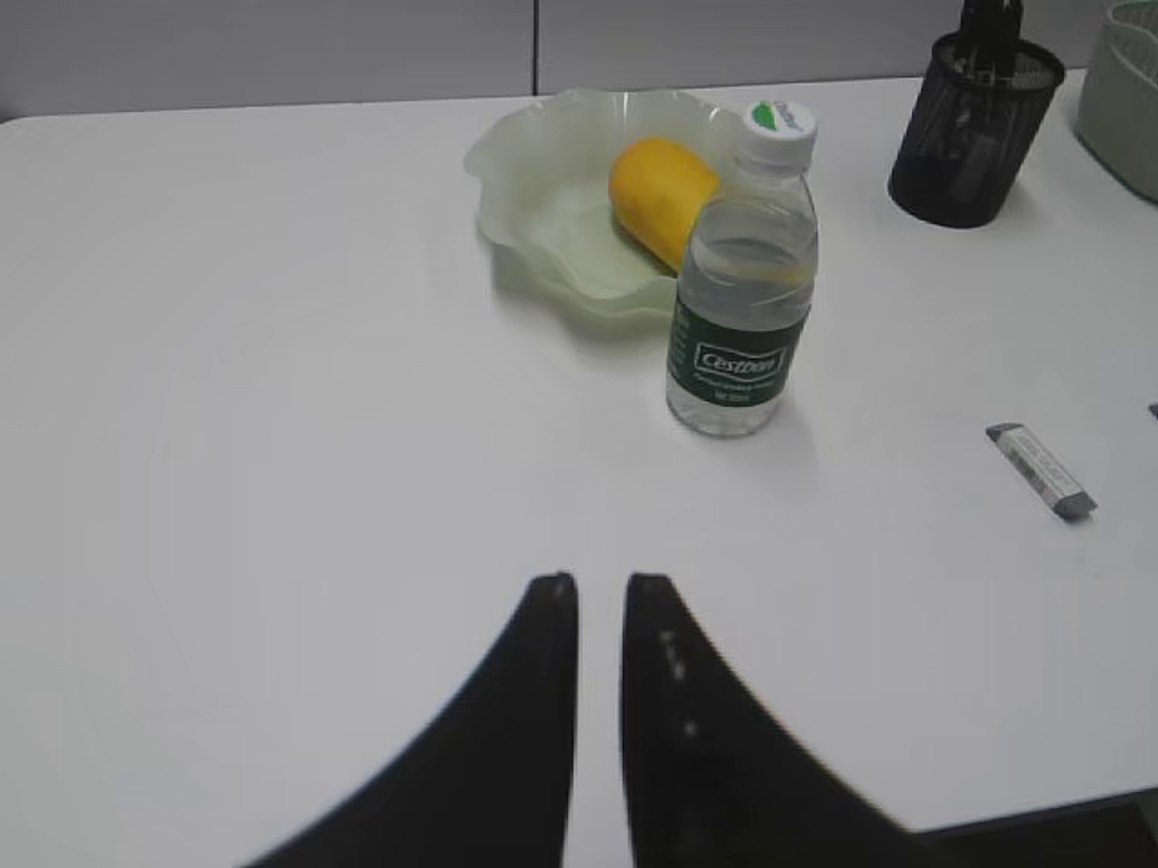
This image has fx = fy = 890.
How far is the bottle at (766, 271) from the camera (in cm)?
39.7
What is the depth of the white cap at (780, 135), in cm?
35.1
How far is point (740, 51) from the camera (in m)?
0.699
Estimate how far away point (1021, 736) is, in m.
0.363
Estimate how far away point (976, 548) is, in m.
0.424
